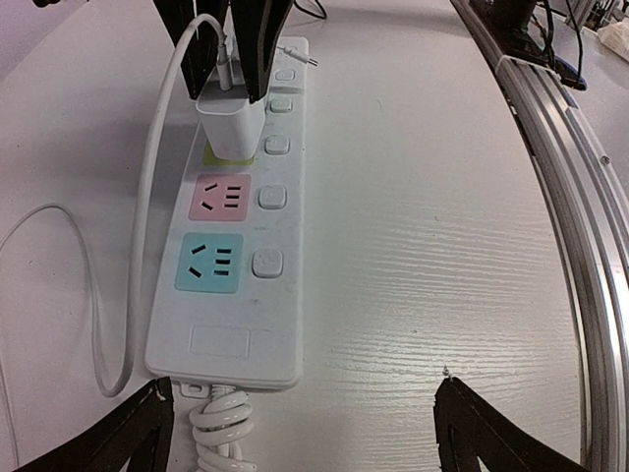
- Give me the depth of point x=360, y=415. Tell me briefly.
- The camera is 159 millimeters from point x=360, y=415.
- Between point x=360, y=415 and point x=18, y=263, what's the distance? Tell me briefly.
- I get 267 millimeters.
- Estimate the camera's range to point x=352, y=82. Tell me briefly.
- I'd estimate 300 millimeters.
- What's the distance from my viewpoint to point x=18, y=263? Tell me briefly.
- I'd say 195 millimeters.
